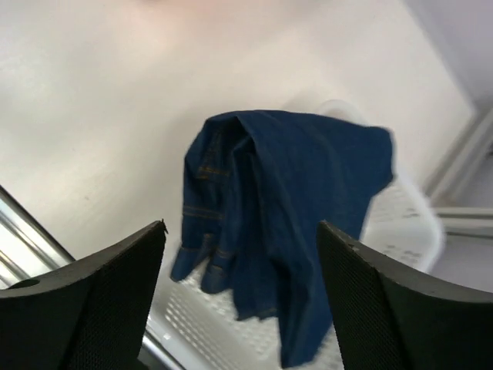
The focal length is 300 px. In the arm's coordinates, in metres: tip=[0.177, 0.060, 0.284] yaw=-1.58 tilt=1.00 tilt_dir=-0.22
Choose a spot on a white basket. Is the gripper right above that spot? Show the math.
White basket: at (194, 323)
Where the gripper would land: (190, 222)
Gap right in the picture ≈ 0.020 m
Gap up in the picture ≈ -0.122 m
Picture right, in the arm's axes = (cos(yaw), sin(yaw)) = (cos(-1.58), sin(-1.58)) = (-0.009, -1.000)
Picture up, in the arm's axes = (-sin(yaw), cos(yaw)) = (1.000, -0.009)
Move = gap right * picture right + gap up * picture up = 0.020 * (-0.009, -1.000) + (-0.122) * (1.000, -0.009) = (-0.122, -0.019) m
Target = tip + move = (0.177, 0.060) + (-0.122, -0.019) = (0.055, 0.041) m
Distance to move = sqrt((-0.122)^2 + (-0.019)^2) = 0.123 m
Lined up (within 0.02 m)? 0.123 >= 0.02, so no
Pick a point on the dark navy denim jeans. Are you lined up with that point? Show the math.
Dark navy denim jeans: at (269, 173)
Where the gripper would land: (190, 222)
Gap right in the picture ≈ 0.050 m
Gap up in the picture ≈ 0.040 m
Picture right, in the arm's axes = (cos(yaw), sin(yaw)) = (cos(-1.58), sin(-1.58)) = (-0.009, -1.000)
Picture up, in the arm's axes = (-sin(yaw), cos(yaw)) = (1.000, -0.009)
Move = gap right * picture right + gap up * picture up = 0.050 * (-0.009, -1.000) + 0.040 * (1.000, -0.009) = (0.040, -0.050) m
Target = tip + move = (0.177, 0.060) + (0.040, -0.050) = (0.217, 0.010) m
Distance to move = sqrt(0.040^2 + (-0.050)^2) = 0.064 m
Lined up (within 0.02 m)? 0.064 >= 0.02, so no
